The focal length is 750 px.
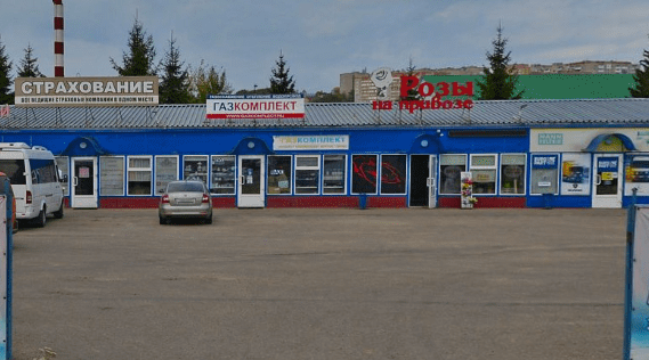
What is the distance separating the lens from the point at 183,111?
33035mm

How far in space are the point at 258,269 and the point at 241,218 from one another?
11656mm

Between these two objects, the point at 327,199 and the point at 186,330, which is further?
the point at 327,199

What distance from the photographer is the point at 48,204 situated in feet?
75.2

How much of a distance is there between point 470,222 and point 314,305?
15305 mm

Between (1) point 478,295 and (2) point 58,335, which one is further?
(1) point 478,295

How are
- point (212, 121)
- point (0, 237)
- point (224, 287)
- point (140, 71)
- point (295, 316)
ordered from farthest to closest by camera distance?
point (140, 71) > point (212, 121) > point (224, 287) > point (295, 316) > point (0, 237)

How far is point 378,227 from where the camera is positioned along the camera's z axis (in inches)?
930

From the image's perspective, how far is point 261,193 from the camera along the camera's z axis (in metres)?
30.3

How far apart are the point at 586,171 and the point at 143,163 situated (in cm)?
1727

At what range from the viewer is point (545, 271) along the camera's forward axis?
51.3 feet

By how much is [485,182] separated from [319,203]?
6498mm

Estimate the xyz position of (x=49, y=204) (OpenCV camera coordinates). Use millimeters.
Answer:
(-8859, 858, 23088)

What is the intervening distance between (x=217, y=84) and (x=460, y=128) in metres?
39.1

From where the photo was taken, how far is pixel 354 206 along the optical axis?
102ft

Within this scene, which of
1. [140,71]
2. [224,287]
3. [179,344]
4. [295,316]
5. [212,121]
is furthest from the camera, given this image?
[140,71]

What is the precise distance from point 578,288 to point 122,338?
8.11 m

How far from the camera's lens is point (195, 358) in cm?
816

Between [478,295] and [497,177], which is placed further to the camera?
[497,177]

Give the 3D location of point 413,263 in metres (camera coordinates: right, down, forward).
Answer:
(1.64, 1.66, 16.02)

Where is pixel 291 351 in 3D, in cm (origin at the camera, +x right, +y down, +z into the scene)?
(-42, 192, 868)

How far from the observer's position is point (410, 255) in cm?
1727

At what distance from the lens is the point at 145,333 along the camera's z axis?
29.9ft
